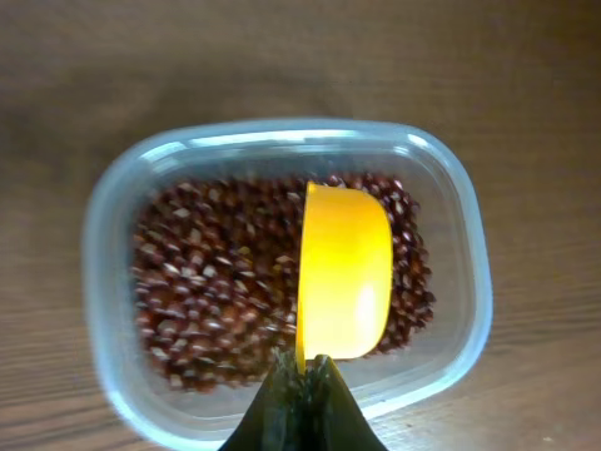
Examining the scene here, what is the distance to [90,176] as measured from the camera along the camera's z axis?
207 millimetres

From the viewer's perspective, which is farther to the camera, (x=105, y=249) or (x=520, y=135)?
(x=520, y=135)

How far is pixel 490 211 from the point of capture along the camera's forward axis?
27.8 centimetres

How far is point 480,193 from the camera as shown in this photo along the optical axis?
0.277m

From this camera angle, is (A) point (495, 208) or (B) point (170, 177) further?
(A) point (495, 208)

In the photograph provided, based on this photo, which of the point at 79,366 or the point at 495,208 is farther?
the point at 495,208

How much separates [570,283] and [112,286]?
11.95 inches

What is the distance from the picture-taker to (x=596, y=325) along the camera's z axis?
0.294 metres

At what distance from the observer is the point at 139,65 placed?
8.69 inches

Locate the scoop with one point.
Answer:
(343, 271)

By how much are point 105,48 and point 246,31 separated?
0.078m

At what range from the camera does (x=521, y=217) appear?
28.5cm

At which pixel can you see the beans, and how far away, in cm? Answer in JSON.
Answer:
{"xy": [200, 288], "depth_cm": 16.7}

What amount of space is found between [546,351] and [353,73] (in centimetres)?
23.1

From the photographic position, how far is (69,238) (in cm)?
20.0

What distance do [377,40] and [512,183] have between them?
13.8cm

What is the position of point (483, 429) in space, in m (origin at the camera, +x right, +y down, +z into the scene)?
(0.117, 0.130, 0.255)

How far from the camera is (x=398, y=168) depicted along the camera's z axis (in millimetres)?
197

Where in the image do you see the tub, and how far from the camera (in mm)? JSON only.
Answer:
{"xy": [100, 251], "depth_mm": 138}

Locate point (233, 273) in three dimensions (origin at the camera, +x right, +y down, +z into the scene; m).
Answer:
(-0.028, 0.020, 0.171)
